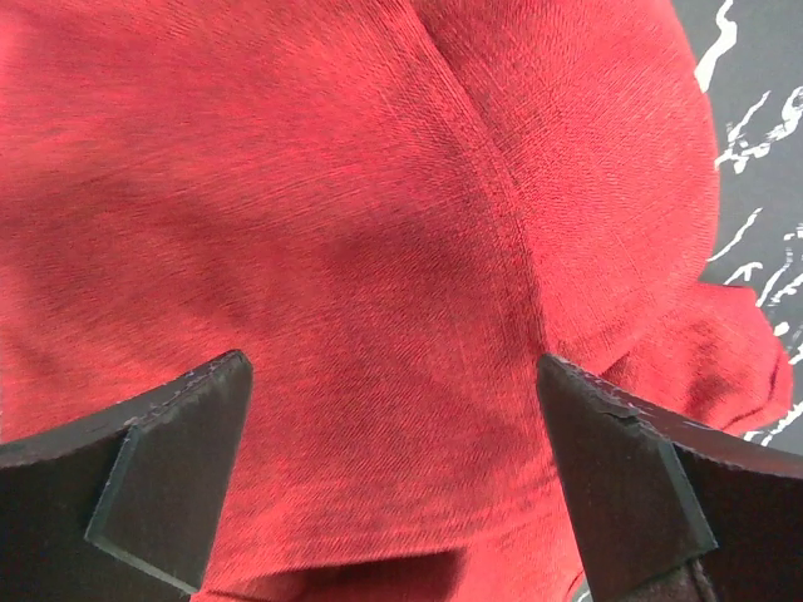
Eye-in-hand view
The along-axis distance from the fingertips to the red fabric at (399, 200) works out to 39 mm.
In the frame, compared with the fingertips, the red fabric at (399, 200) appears higher.
